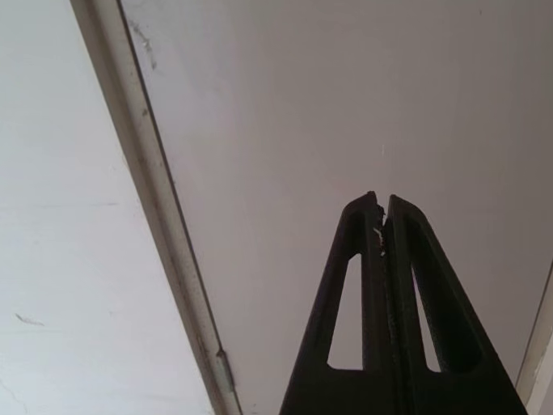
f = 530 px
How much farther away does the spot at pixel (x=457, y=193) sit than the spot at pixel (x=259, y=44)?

0.089 m.

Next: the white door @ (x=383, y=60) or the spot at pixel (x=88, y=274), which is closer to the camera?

The white door @ (x=383, y=60).

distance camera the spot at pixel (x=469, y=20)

0.522 m.

